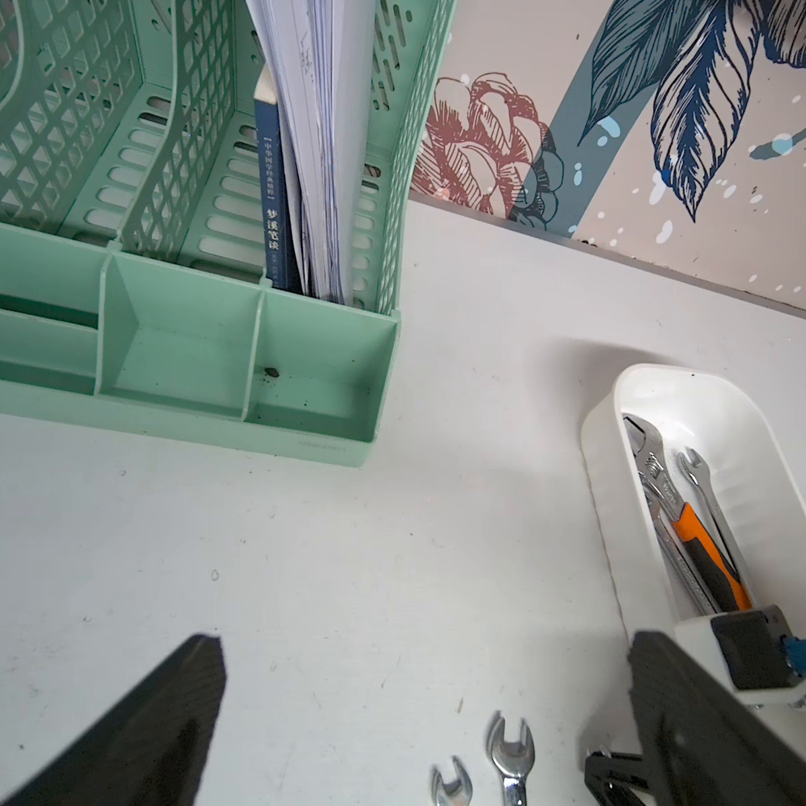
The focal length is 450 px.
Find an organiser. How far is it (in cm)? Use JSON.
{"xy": [35, 275], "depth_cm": 26.5}
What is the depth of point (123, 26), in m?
0.375
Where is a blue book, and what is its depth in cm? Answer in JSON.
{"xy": [282, 273], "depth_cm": 27.2}
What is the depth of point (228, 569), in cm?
27.9
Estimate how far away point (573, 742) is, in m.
0.296
